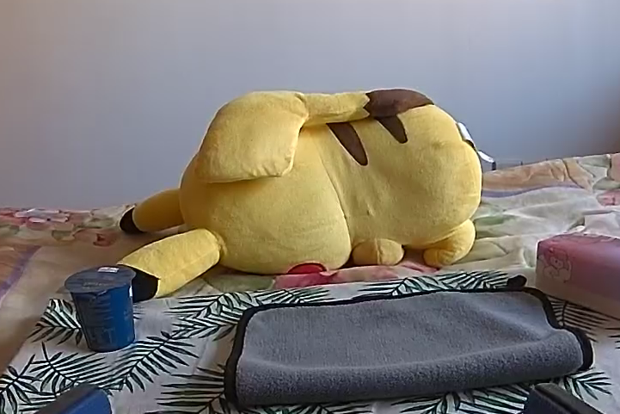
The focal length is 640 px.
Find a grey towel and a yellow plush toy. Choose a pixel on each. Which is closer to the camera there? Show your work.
Grey towel: pixel (437, 342), depth ≈ 52.6 cm
Yellow plush toy: pixel (289, 179), depth ≈ 73.9 cm
Compare the depths: 52.6 < 73.9
Answer: grey towel
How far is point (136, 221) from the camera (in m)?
0.908
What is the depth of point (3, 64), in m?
1.635
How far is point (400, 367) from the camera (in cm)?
47.7
